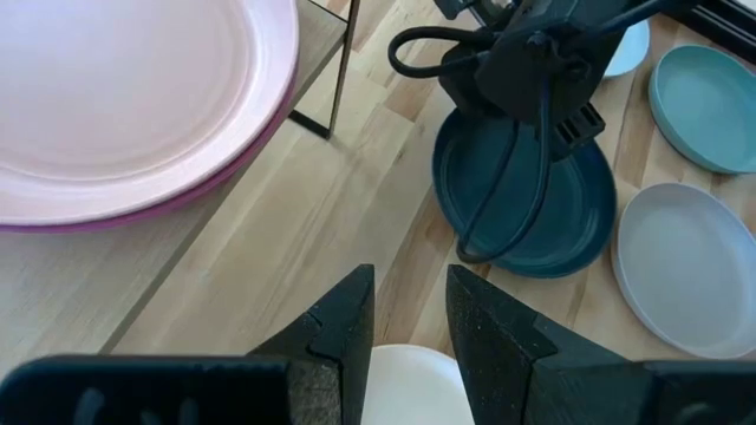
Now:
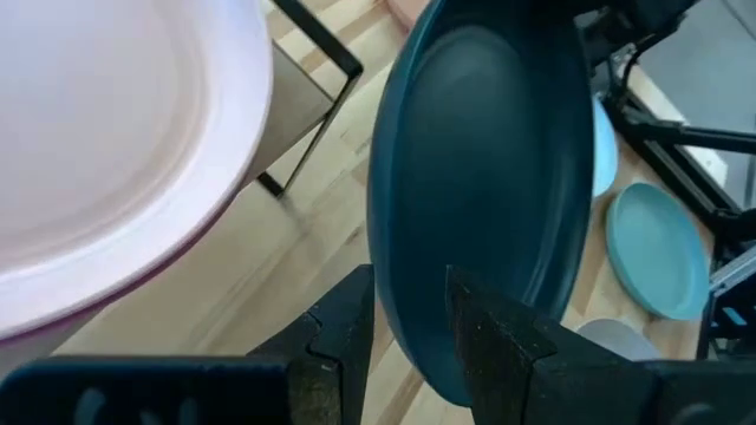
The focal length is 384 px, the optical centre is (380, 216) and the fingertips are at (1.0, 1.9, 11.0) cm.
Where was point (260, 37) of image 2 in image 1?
out of view
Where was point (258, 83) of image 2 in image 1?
[285, 21]
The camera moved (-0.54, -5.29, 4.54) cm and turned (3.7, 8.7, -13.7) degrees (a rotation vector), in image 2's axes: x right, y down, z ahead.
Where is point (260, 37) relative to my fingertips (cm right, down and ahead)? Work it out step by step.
In image 1: out of view, so can't triangulate
Depth ≈ 15.3 cm
Right of the camera = (x − centre x) × depth ÷ focal length = (260 − 380) × 15.3 ÷ 384 = -4.8 cm
Down from the camera = (y − centre y) × depth ÷ focal length = (37 − 216) × 15.3 ÷ 384 = -7.1 cm
From the fingertips = (right, down, depth) − fingertips = (-4.8, -7.1, 15.3) − (1.0, 1.9, 11.0) = (-5.8, -9.0, 4.3) cm
Between the fingers? no
